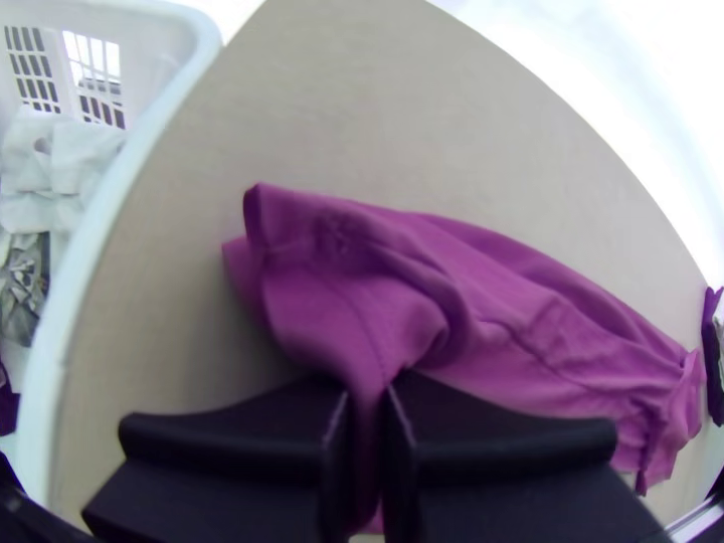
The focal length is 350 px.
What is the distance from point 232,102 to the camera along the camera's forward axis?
0.158 m

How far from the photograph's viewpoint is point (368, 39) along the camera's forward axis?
204 mm

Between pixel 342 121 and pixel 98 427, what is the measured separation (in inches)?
7.78

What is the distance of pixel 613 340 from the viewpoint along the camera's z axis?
0.717 feet

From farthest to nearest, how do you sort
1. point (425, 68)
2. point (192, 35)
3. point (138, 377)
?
point (425, 68) > point (192, 35) > point (138, 377)

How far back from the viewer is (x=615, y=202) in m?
0.305

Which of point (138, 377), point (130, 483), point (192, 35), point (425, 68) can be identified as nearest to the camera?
point (130, 483)

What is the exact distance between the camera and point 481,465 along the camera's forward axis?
3.8 centimetres

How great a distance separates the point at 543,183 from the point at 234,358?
9.90 inches

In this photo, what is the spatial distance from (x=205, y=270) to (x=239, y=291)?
0.018m

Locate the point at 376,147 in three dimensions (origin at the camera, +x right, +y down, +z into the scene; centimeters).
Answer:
(0.8, -7.0, 18.7)

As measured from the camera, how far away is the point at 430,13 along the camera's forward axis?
0.790 feet

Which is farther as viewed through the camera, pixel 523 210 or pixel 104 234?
pixel 523 210

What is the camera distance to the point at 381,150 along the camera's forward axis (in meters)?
0.188

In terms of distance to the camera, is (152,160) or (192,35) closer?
(152,160)

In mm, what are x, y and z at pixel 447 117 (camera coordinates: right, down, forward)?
(58, -106, 215)

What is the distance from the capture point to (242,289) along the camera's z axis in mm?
143

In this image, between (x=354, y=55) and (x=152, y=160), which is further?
(x=354, y=55)

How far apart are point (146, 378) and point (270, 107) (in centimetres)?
14.6

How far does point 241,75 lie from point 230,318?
0.431 feet

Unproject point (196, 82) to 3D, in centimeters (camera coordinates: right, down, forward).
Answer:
(-8.9, -10.2, 15.2)

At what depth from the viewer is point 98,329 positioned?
116 mm

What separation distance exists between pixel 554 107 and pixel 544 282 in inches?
8.40
